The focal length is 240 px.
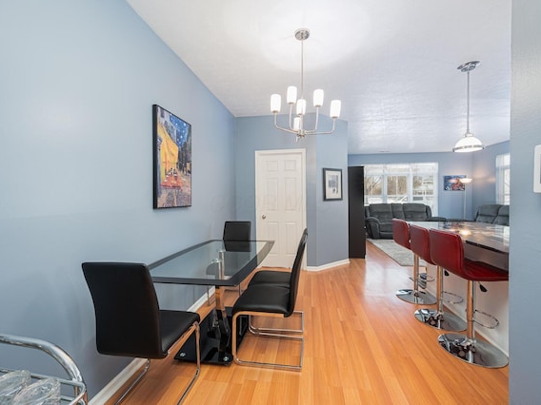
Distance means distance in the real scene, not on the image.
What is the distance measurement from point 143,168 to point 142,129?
30cm

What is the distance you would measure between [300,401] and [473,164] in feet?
29.1

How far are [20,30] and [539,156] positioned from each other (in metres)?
2.02

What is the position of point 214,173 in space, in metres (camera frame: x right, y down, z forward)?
(-0.77, -0.40, 3.33)

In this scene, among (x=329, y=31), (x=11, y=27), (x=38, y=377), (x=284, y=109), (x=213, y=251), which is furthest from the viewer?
(x=284, y=109)

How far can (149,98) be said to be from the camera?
1.95 meters

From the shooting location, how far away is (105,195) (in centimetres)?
153

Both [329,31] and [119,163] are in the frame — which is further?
[329,31]

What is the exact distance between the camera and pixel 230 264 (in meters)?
1.93

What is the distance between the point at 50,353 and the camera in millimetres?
621

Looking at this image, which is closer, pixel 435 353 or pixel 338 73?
pixel 435 353

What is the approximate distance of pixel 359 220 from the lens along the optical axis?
470cm

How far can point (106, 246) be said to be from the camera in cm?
154

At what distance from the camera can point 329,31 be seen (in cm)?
203

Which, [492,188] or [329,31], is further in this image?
[492,188]

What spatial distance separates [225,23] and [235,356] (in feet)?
8.53

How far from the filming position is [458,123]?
15.3 ft

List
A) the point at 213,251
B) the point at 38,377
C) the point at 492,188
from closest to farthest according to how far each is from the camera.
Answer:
the point at 38,377, the point at 213,251, the point at 492,188

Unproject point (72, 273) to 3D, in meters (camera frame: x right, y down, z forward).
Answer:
(-1.08, 0.39, 1.32)

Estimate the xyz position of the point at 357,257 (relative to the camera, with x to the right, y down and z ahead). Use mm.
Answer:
(1708, 1072, 4762)

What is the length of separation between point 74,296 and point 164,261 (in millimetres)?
706

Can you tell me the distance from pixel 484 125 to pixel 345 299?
15.4 feet

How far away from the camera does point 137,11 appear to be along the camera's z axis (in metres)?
1.82
